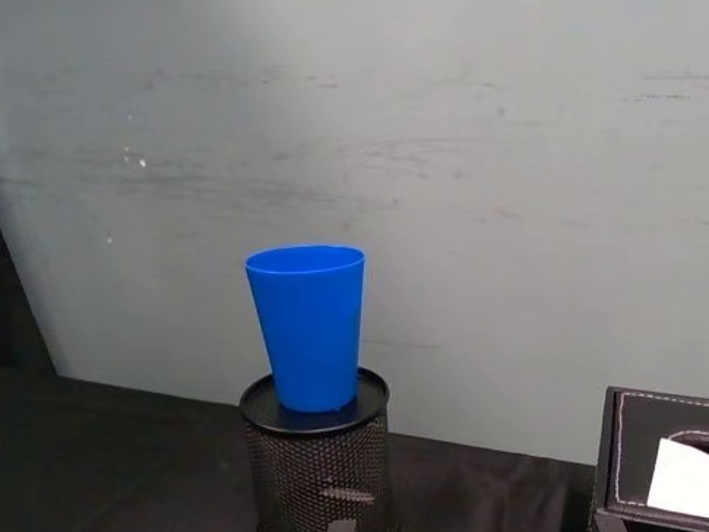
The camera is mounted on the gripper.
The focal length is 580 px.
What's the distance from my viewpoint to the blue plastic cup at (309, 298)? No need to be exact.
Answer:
28 centimeters
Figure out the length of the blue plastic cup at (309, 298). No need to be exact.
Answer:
10 centimeters
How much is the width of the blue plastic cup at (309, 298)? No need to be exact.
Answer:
5 centimeters
